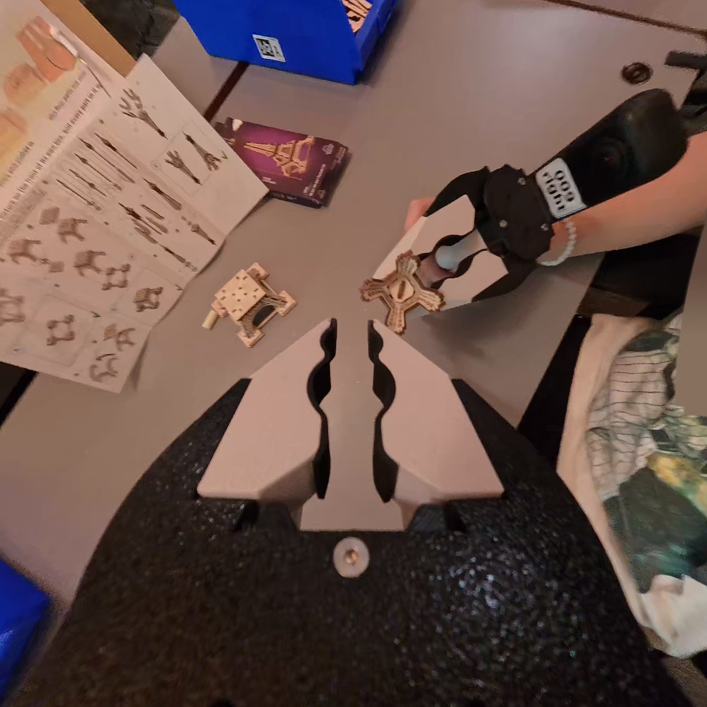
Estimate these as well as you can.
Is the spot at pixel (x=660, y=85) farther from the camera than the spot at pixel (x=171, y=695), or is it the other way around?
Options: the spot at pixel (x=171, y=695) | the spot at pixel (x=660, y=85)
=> the spot at pixel (x=660, y=85)
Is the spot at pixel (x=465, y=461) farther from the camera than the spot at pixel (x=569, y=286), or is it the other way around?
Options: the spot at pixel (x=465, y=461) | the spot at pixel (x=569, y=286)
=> the spot at pixel (x=569, y=286)
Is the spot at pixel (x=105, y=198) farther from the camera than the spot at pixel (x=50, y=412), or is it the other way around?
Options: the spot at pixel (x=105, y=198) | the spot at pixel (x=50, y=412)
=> the spot at pixel (x=50, y=412)
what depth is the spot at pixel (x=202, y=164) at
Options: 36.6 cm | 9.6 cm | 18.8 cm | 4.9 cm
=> 36.6 cm
